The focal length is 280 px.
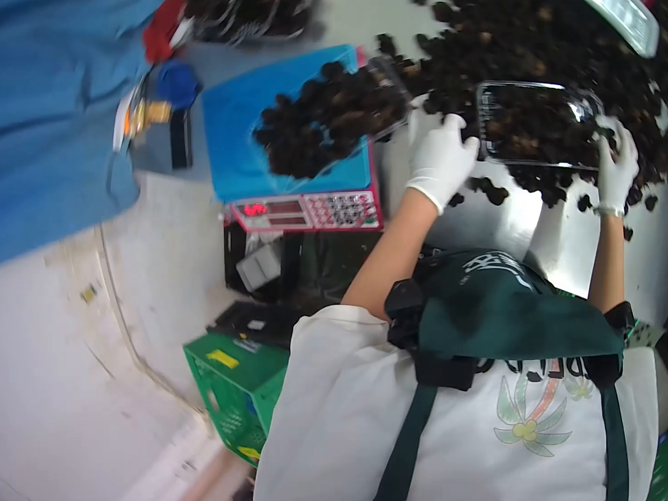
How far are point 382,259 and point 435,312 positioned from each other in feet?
0.409

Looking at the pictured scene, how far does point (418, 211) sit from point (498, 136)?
0.641ft

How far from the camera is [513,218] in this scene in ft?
1.354

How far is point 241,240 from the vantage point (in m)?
1.579

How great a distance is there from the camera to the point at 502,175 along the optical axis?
0.398 metres

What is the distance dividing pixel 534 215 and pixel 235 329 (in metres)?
0.962

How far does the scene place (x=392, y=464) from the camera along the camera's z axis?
13.6 cm

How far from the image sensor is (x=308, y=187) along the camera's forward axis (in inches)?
17.01

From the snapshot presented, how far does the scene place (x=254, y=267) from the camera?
148.4 centimetres

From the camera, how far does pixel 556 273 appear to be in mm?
420

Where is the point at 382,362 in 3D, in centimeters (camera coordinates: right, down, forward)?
(4.0, 9.1, 21.1)

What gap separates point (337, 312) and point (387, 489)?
215mm

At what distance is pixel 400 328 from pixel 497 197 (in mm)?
331

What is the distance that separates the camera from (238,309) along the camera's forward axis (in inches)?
40.45

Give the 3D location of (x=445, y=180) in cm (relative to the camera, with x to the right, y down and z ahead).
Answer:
(12.9, -8.0, 29.6)

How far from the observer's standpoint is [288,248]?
129.4 centimetres

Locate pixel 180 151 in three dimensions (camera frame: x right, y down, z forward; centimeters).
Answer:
(-38.6, -25.1, 59.2)
